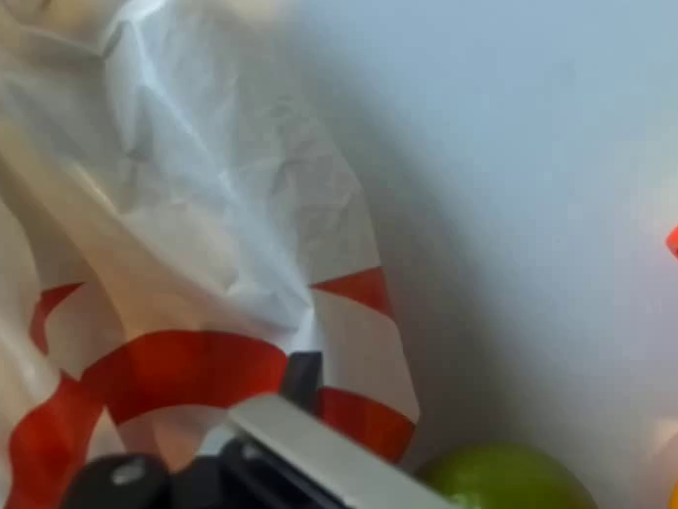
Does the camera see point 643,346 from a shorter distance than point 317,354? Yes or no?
no
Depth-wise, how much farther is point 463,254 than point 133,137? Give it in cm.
Point 463,254 is farther by 4.2 centimeters.
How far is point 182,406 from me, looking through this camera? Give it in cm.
Its depth is about 20.7 centimeters.
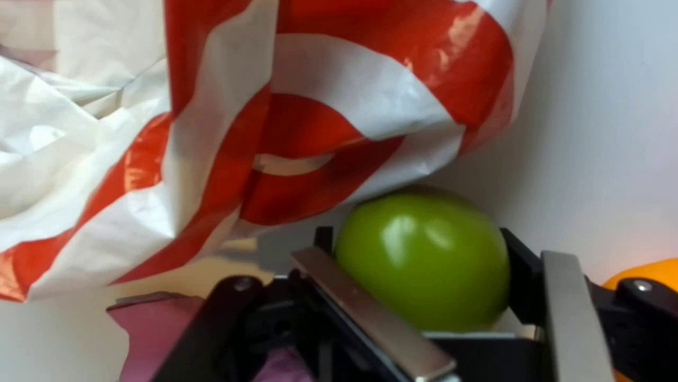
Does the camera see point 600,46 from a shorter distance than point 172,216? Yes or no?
no
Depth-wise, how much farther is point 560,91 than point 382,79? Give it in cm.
Point 560,91 is farther by 3.9 centimeters.
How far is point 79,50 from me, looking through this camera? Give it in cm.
Its depth is about 18.7 centimeters.
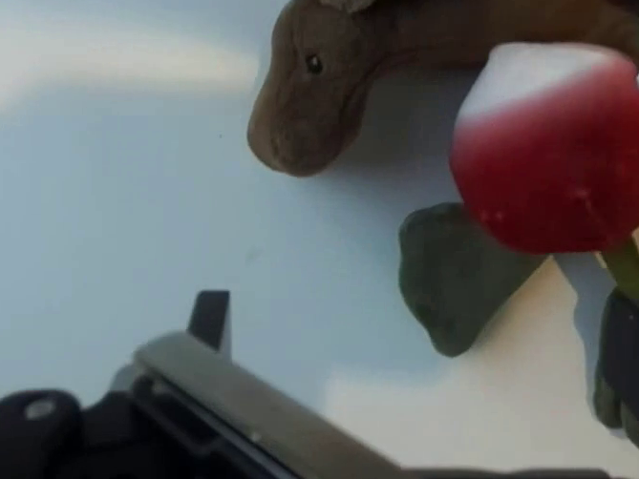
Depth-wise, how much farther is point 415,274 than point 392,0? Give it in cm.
Point 415,274 is farther by 5.9 centimeters.
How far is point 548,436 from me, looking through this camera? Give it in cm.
Its depth is about 33.8 centimeters.
